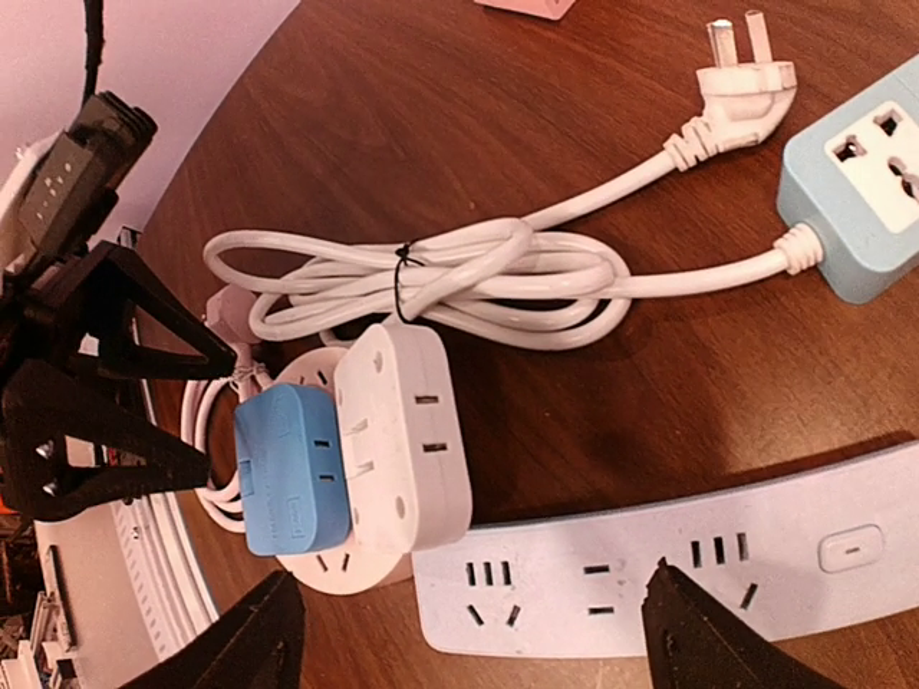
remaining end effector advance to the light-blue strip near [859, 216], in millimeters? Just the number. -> 44
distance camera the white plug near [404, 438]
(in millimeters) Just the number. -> 120
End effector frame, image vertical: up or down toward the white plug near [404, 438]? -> up
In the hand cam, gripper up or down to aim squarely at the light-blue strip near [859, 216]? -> up
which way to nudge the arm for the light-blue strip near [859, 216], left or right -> right
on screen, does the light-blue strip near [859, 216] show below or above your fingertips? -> above
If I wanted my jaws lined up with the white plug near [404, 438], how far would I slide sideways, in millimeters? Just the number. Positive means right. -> -17
